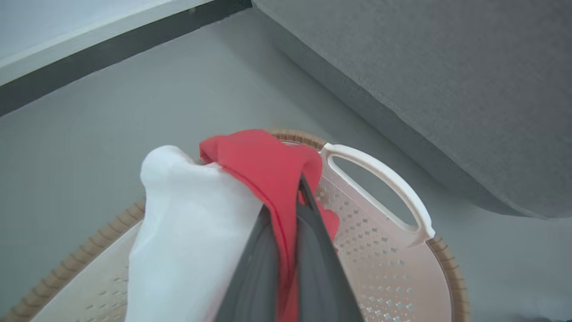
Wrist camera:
### If I'm looking through this camera, how far away is the point at column 528, row 121?
18.4 centimetres

### So how far away from us is the point at column 236, row 96 in this picture?
38.6 centimetres

### Depth check: is the point at column 182, row 57 in front of the point at column 448, row 280 from the camera's point of view?
no

### checking depth order, the point at column 432, row 185 or the point at column 112, row 139 nearer the camera?
the point at column 112, row 139

### How far off is the point at column 213, row 65 from whoever took this picture?
40.1 centimetres

### Between the point at column 528, row 121 and the point at column 112, row 139, how far is it?
49.0 centimetres

### Q: distance between the point at column 432, row 185 and the point at column 448, row 280?
27.0 centimetres

